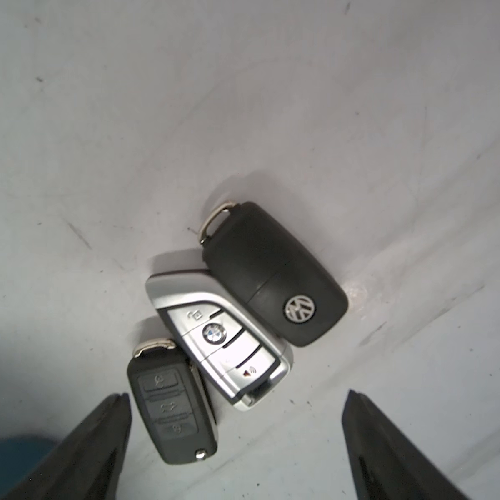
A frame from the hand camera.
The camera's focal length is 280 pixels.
the on-screen vertical direction for getting the black flip key near column 265, row 268 to the car key near column 165, row 381 is down
The horizontal direction the black flip key near column 265, row 268 must move in the image to reach the car key near column 165, row 381 is left.
